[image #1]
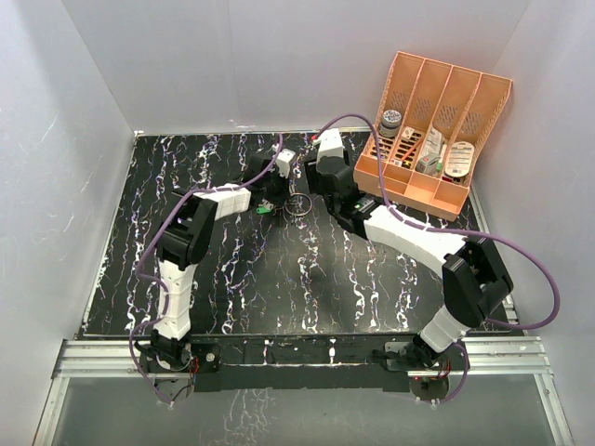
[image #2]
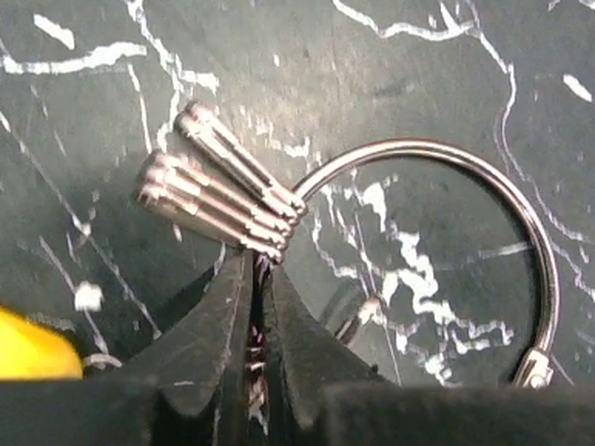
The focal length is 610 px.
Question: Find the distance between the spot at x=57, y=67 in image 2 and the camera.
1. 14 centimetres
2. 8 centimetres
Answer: 1

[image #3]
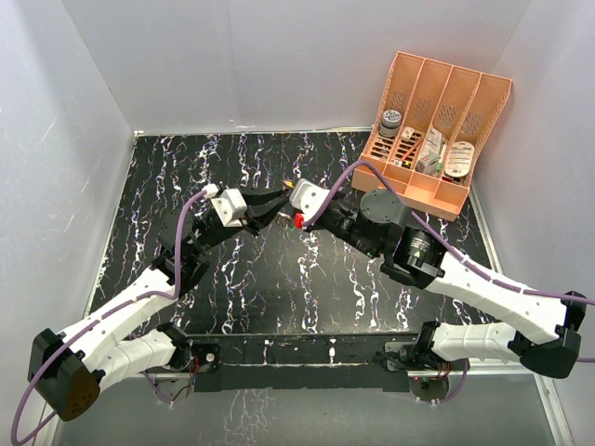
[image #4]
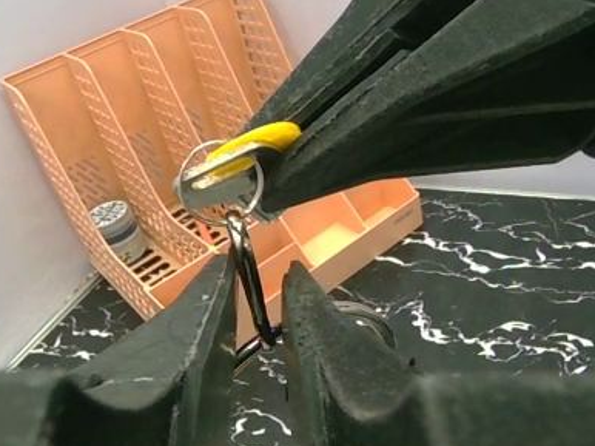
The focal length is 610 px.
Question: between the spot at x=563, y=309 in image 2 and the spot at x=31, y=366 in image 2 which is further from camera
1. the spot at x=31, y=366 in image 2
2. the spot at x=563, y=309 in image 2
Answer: 2

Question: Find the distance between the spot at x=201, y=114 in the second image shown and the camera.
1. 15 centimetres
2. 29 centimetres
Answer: 1

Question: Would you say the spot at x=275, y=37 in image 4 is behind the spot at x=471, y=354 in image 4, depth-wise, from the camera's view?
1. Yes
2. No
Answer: 1

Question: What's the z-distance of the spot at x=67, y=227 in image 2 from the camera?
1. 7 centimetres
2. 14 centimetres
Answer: 2

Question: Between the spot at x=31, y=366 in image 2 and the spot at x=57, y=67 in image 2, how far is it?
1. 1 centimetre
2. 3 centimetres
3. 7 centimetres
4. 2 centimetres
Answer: 3

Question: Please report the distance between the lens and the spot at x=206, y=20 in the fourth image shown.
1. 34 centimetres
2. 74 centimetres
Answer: 2

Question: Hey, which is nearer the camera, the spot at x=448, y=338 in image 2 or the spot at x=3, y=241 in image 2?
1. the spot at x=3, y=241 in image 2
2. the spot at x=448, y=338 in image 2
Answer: 1

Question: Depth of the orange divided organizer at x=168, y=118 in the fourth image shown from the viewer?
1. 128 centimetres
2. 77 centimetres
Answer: 2

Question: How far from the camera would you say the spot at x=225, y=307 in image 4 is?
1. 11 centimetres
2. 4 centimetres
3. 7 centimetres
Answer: 1

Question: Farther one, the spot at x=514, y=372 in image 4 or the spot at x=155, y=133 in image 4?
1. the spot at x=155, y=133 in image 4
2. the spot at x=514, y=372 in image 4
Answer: 1

